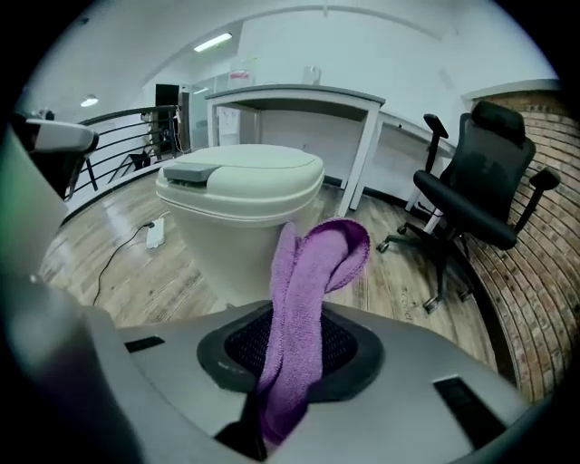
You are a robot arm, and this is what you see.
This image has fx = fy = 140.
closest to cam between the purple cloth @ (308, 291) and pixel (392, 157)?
the purple cloth @ (308, 291)
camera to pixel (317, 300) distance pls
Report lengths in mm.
82 millimeters
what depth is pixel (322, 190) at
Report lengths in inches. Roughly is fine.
51 inches
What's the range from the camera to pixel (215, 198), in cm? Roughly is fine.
11 centimeters
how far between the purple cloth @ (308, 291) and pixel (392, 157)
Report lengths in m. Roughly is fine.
1.65 meters
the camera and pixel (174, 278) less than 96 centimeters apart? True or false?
true
